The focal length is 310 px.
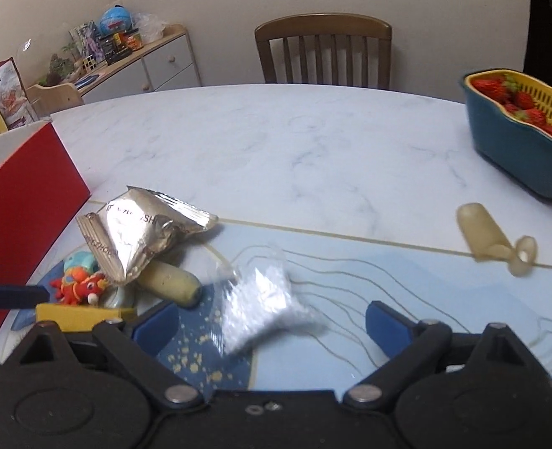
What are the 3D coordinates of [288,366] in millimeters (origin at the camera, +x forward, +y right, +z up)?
(172, 7, -84)

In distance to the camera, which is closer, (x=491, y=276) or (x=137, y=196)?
(x=491, y=276)

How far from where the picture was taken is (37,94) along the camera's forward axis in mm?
641

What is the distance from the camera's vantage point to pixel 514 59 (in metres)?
0.738

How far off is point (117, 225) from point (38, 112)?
69.3 centimetres

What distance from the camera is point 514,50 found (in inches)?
28.17

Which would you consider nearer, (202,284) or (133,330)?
(133,330)

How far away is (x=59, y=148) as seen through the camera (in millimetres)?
276

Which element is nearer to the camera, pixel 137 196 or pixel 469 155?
pixel 137 196

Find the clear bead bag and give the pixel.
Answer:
[269, 310]

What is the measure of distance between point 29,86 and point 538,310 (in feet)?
3.881

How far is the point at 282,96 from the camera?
17.01 inches

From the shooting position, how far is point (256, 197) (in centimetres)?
28.2

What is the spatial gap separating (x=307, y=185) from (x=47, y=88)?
2.735 feet

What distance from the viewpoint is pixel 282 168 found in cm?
30.6

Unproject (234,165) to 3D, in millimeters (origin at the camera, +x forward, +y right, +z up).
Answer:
(323, -44, 62)

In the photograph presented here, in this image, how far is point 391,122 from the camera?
0.345 meters

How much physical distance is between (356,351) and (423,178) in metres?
0.179
